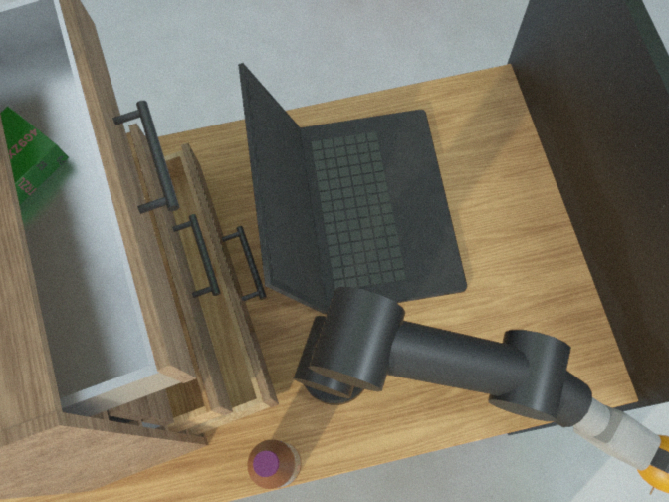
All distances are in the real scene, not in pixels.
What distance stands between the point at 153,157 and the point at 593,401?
56.1 centimetres

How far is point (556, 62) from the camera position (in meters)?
0.896

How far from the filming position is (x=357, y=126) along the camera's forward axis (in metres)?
1.029

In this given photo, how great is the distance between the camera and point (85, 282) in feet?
1.904

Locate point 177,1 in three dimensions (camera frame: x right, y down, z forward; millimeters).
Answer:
(-574, -915, 2245)

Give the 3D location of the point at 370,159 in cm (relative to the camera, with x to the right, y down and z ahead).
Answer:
(6.1, -15.1, 100.7)

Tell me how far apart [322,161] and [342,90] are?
3.780ft

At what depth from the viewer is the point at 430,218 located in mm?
967

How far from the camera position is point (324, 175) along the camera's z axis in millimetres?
1000

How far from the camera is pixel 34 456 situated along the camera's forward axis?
52.1 cm

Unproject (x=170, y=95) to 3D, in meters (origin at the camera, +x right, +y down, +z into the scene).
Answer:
(-0.563, -0.537, 2.111)

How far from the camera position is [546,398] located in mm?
659

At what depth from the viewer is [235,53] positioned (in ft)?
7.077

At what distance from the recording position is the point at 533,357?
672 millimetres

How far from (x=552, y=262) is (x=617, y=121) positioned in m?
0.261

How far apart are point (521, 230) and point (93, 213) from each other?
25.48 inches

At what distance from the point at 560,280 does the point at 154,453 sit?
636mm
